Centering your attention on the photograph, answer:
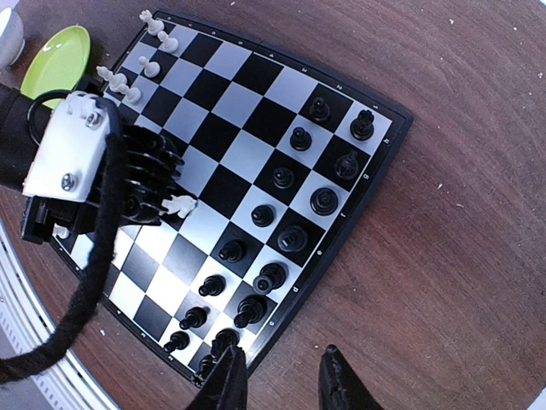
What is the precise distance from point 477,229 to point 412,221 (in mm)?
60

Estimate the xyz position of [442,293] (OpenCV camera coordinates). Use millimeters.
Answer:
(132, 73, 199)

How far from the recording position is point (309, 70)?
0.215 metres

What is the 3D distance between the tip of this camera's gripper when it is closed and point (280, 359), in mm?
143

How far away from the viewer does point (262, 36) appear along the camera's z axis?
242mm

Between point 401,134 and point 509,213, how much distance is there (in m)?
0.123

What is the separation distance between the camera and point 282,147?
0.212m

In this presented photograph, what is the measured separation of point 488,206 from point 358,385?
0.687 ft

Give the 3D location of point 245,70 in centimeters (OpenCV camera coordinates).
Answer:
(-2.7, -11.0, 22.3)

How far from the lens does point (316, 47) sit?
23.3 centimetres

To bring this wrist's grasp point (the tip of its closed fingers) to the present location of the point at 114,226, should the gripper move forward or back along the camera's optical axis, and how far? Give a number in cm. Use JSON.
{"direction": "back", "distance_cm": 2.2}

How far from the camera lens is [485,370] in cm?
18.3

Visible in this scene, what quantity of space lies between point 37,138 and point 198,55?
16.4 centimetres

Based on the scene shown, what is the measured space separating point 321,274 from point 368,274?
0.040m

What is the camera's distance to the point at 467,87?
0.683 feet

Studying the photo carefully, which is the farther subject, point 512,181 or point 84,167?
point 512,181

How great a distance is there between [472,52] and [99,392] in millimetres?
534

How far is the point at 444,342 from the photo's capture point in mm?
194

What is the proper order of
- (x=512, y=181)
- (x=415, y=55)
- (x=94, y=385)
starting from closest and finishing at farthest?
(x=512, y=181), (x=415, y=55), (x=94, y=385)

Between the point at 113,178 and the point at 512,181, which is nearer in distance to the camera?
the point at 113,178

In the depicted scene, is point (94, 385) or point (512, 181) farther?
point (94, 385)

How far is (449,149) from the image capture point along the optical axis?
208 millimetres

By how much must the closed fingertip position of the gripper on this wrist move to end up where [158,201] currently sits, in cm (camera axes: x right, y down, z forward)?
(-4.7, -5.5, 1.3)

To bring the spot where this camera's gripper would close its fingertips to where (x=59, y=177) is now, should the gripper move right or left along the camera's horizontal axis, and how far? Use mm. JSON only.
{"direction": "left", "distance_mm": 91}

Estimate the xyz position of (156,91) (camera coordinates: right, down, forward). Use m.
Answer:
(-0.110, -0.101, 0.235)

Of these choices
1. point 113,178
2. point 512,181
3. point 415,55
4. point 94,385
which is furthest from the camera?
point 94,385

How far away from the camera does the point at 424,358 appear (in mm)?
196
